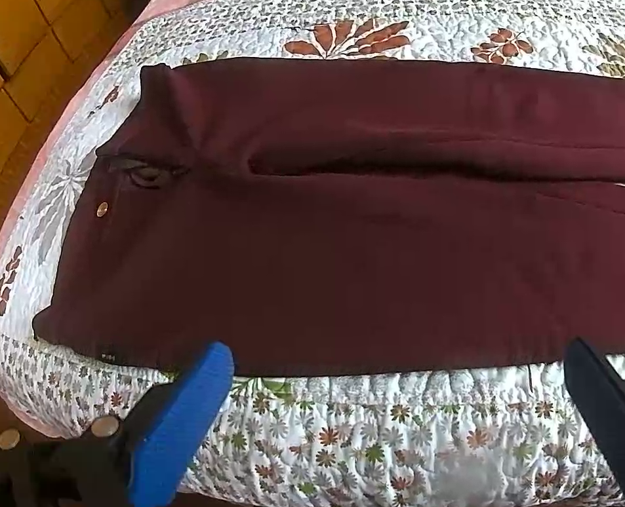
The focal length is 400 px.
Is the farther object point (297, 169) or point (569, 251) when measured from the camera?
point (297, 169)

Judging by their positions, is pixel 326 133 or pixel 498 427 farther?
pixel 326 133

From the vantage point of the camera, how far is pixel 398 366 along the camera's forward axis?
10.56 inches

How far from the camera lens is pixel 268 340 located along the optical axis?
29.9cm

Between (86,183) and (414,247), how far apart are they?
409mm

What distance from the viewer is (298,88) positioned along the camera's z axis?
16.02 inches

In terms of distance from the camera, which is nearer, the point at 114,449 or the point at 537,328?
the point at 114,449

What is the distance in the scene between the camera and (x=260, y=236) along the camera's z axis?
1.120 feet

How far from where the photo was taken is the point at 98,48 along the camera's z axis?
5.502 feet

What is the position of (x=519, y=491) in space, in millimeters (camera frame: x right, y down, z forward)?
(130, 166, 213)

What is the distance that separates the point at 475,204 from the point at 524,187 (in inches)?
1.94

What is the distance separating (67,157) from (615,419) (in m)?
0.652

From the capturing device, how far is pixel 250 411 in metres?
0.284

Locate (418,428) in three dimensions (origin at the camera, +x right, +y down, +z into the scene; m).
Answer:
(0.066, 0.119, 0.247)

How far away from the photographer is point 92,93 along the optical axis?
604mm

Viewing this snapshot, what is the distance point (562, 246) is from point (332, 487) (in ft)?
0.828

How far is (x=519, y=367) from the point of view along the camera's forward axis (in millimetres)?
247
